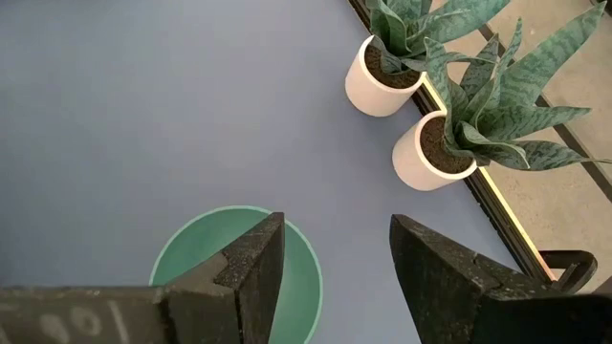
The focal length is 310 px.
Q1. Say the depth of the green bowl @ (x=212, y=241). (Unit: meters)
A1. 0.32 m, roughly.

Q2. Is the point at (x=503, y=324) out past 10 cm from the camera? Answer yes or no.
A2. no

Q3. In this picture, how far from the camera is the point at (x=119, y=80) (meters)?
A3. The camera is 0.43 m from the point at (x=119, y=80).

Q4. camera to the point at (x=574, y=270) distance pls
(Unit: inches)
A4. Estimated at 17 in.

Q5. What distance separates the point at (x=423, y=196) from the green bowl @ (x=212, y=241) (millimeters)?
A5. Roughly 308 mm in a straight line.

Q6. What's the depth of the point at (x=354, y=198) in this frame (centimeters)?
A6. Approximately 44 cm.

